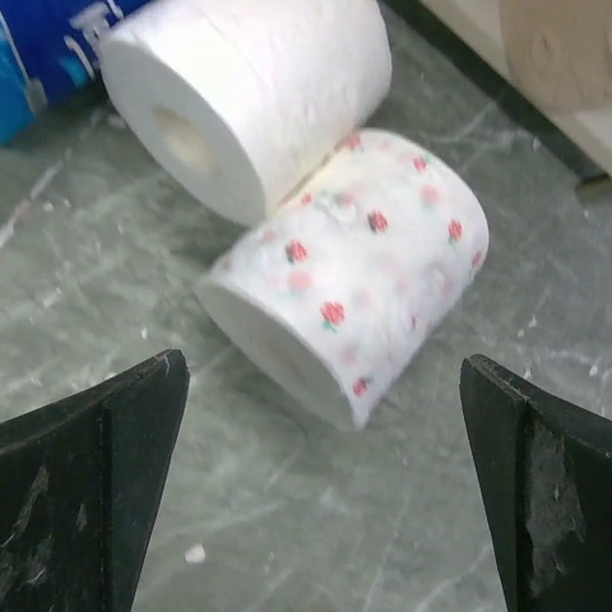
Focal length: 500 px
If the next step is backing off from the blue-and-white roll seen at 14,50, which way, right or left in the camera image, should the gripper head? right
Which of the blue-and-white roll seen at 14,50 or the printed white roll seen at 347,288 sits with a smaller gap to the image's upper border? the blue-and-white roll
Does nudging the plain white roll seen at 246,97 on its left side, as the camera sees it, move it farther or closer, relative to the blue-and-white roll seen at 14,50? farther
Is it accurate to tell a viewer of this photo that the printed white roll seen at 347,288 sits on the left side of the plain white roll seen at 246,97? no
